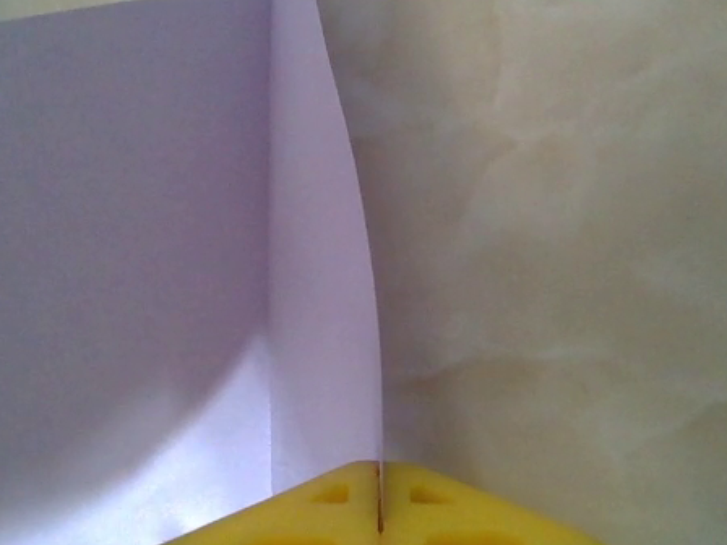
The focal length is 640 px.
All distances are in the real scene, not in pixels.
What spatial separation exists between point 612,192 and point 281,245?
0.055 metres

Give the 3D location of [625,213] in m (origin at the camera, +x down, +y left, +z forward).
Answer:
(-0.007, -0.032, 0.078)

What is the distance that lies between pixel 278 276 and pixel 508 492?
0.168 feet

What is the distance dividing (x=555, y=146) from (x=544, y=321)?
2.3cm

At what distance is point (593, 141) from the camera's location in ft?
0.262

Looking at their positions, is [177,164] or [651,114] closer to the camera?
[651,114]

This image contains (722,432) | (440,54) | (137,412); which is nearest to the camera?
(722,432)

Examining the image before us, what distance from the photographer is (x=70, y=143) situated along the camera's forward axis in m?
0.102

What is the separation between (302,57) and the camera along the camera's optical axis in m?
0.104

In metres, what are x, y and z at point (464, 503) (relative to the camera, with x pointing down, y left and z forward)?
(0.028, -0.012, 0.077)

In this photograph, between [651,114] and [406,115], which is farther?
[406,115]

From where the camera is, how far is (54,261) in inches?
4.16

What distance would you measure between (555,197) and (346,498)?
0.155 ft

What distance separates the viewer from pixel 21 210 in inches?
4.05

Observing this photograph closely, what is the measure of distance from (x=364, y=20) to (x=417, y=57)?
0.042 feet

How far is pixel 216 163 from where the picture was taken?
110 mm

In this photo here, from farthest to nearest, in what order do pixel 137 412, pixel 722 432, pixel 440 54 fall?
pixel 137 412
pixel 440 54
pixel 722 432

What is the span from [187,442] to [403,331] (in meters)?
0.048

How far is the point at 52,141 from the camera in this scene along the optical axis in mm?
102

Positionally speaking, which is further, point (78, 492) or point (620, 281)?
point (78, 492)

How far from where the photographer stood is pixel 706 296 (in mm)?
72

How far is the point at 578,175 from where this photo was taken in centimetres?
8.1

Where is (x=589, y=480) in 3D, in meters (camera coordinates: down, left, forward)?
(0.027, -0.029, 0.082)
